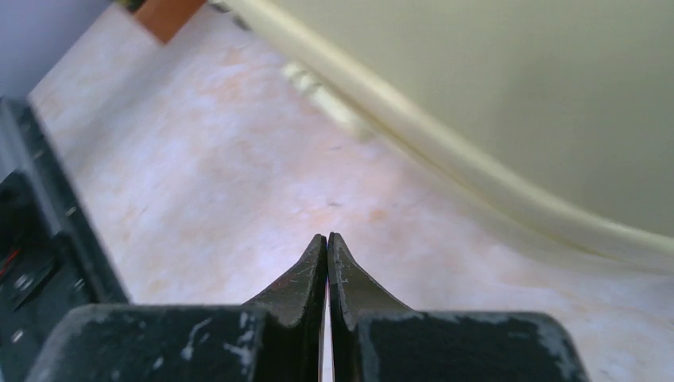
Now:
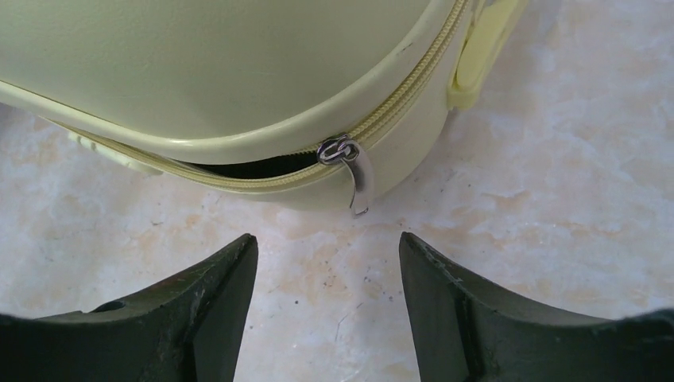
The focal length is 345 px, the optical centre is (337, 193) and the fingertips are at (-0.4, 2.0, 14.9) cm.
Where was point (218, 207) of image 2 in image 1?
[414, 211]
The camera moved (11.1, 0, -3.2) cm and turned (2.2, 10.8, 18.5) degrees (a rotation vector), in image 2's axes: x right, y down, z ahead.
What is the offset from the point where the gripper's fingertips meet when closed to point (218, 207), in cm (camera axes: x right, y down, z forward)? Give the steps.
Match in image 1: (414, 211)
Lens distortion: small
With the camera's turn undone = (414, 211) rotated by (-2.2, -10.8, -18.5) degrees = (353, 209)
Shift in x = 353 - 218 = 135 px
Pixels from centre = 353 - 337 = 16 px
Depth = (focal length * move right - pixels from centre * move ahead) / shift = (345 * 11.1 - 16 * (-3.2)) / 135 = (3829.5 - (-51.2)) / 135 = 3880.7 / 135 = 28.7 cm
Right of the camera = (x - centre x) * depth / focal length = (218 - 337) * 28.7 / 345 = -9.9 cm
Down from the camera = (y - centre y) * depth / focal length = (207 - 193) * 28.7 / 345 = 1.2 cm
Offset = (right, down, depth) - fingertips = (-9.9, 1.2, 28.7) - (-0.4, 2.0, 14.9) = (-9.5, -0.8, 13.8) cm
If I closed now, would that point be between the fingertips? no
